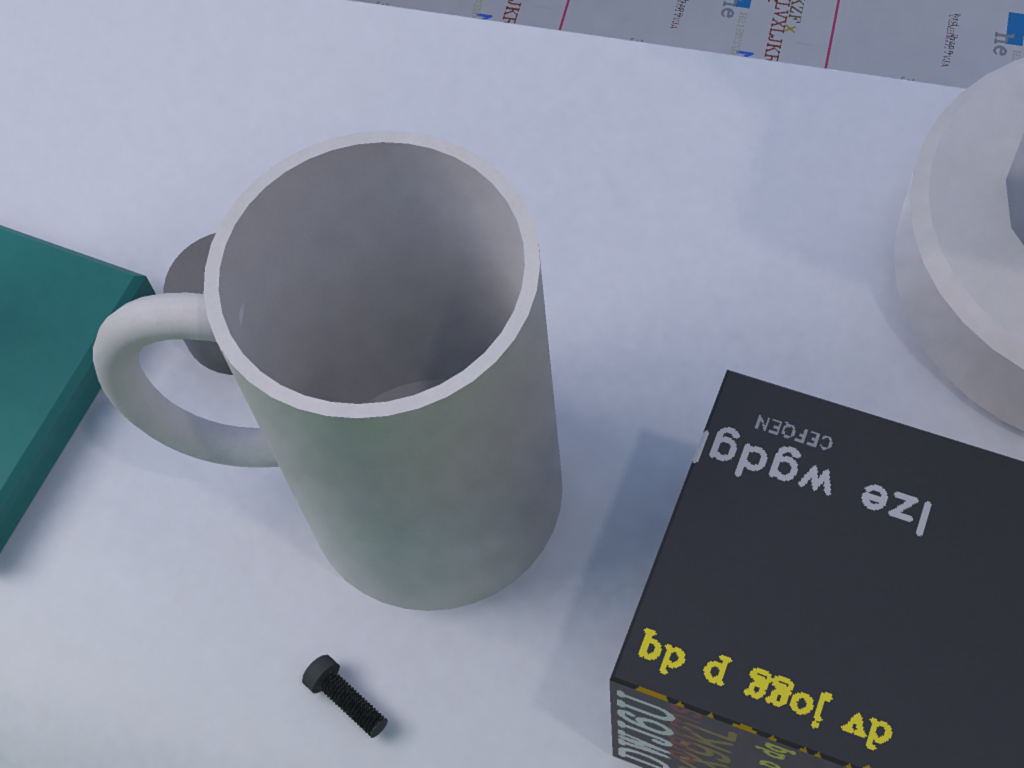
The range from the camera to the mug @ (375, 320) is 14.5 inches.
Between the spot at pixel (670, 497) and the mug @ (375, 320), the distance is 3.5 inches.
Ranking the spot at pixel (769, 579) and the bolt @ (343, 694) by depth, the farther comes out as the bolt @ (343, 694).
